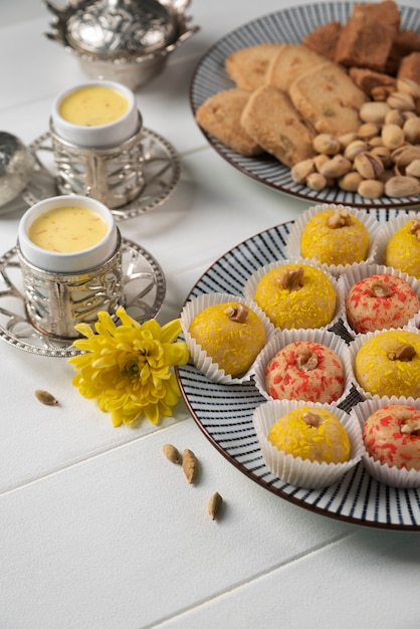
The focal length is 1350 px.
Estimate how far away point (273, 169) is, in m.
0.991
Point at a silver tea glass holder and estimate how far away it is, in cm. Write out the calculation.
Pixel: (100, 169)
Opposite edges: (54, 162), (143, 175)
Apparent span = sqrt((143 - 54)**2 + (175 - 162)**2) = 90 px
Physical span ~ 6.3 cm
Distance from the camera = focal length * physical span / apparent span = 1350 * 6.3 / 90 = 94.5 cm
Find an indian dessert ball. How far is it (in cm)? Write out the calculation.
Pixel: (296, 296)
Opposite edges: (255, 288), (336, 304)
Apparent span = sqrt((336 - 255)**2 + (304 - 288)**2) = 83 px
Physical span ~ 5.1 cm
Distance from the camera = focal length * physical span / apparent span = 1350 * 5.1 / 83 = 83.0 cm
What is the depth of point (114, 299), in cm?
86.8
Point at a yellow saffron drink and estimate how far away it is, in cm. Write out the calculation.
Pixel: (67, 229)
Opposite edges: (28, 232), (108, 226)
Apparent span = sqrt((108 - 28)**2 + (232 - 226)**2) = 80 px
Physical span ~ 5.0 cm
Distance from the camera = focal length * physical span / apparent span = 1350 * 5.0 / 80 = 84.4 cm
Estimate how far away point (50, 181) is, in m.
1.001
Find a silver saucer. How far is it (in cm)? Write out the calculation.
Pixel: (153, 175)
Opposite edges: (34, 175), (179, 175)
Apparent span = 179 - 34 = 145 px
Physical span ~ 10.8 cm
Distance from the camera = focal length * physical span / apparent span = 1350 * 10.8 / 145 = 100.6 cm
